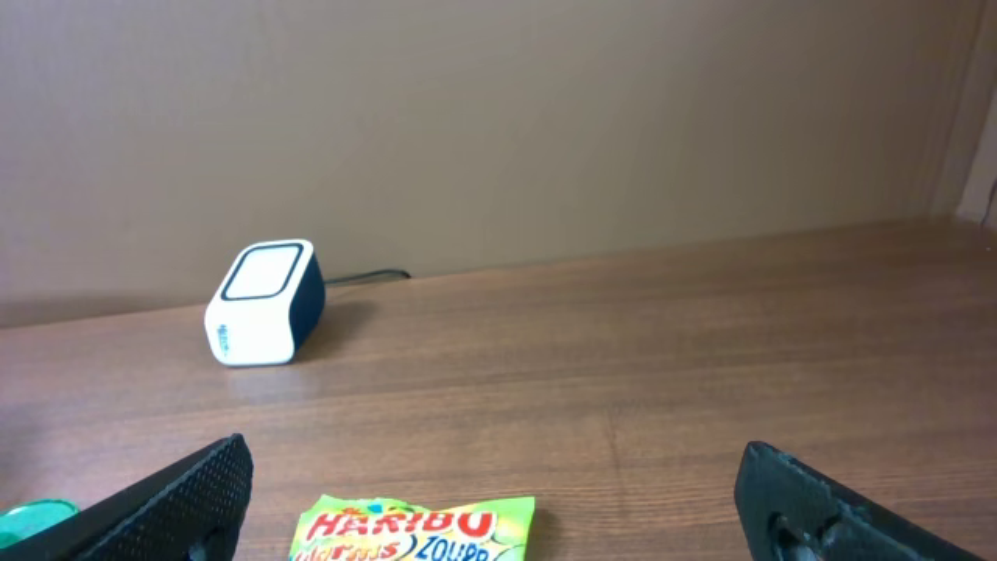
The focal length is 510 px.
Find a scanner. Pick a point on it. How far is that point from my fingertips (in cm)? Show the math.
Where the fingertips would meet: at (492, 464), depth ≈ 9.5 cm
Scanner: at (264, 303), depth ≈ 48.2 cm
Forward = object depth − fingertip depth = 48.2 − 9.5 = 38.7 cm
Right of the fingertips ≈ -22.0 cm
Down from the fingertips ≈ -1.1 cm
Straight-line distance = √(forward² + right² + down²) = √(38.7² + (-22.0)² + (-1.1)²) = 44.5 cm
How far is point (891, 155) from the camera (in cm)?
57.8
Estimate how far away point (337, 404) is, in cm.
42.5
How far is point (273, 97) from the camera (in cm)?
55.7
